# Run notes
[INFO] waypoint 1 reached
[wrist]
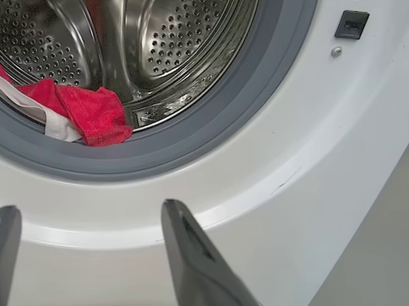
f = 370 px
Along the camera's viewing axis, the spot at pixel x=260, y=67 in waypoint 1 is 32 centimeters out.
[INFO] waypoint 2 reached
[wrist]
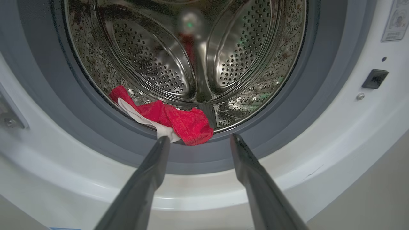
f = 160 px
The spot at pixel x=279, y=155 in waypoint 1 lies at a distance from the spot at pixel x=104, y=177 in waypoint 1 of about 17 centimeters.
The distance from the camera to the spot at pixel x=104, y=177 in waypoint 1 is 34 centimeters.
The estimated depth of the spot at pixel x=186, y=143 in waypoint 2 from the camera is 24 centimeters.
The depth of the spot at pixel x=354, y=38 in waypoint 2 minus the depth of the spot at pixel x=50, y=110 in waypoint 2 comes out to -2 centimeters.
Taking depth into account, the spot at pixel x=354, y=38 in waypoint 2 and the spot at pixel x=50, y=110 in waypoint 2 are 27 centimeters apart.
